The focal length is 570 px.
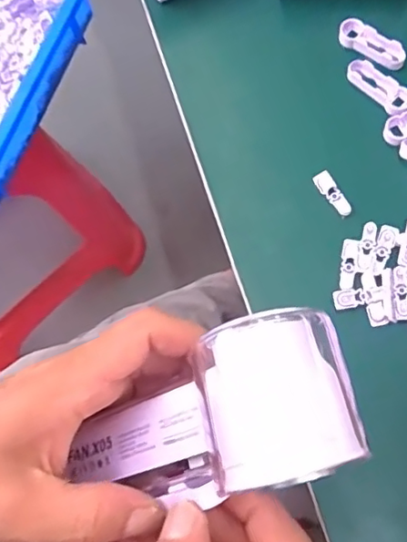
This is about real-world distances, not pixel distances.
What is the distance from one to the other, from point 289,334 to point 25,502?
12.1 cm

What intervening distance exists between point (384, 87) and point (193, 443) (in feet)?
0.931

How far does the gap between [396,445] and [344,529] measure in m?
0.055

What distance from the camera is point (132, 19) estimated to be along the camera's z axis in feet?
4.309

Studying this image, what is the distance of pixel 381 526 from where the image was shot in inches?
12.01

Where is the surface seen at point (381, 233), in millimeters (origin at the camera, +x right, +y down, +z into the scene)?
(115, -23, 354)

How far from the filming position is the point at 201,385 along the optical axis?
0.235 m

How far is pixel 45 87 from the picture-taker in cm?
69.2

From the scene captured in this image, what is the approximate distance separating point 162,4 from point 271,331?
0.315 metres

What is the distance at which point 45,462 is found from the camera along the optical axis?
23.9 centimetres

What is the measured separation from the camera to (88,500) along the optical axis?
0.762 feet

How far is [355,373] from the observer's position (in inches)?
13.21

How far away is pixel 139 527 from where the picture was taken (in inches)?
9.41

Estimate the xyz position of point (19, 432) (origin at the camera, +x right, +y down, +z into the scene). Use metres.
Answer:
(-0.069, 0.063, 0.233)

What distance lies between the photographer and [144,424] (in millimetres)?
249

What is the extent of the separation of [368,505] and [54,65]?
0.589 meters

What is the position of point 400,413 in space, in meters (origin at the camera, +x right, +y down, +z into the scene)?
(0.117, 0.084, 0.323)
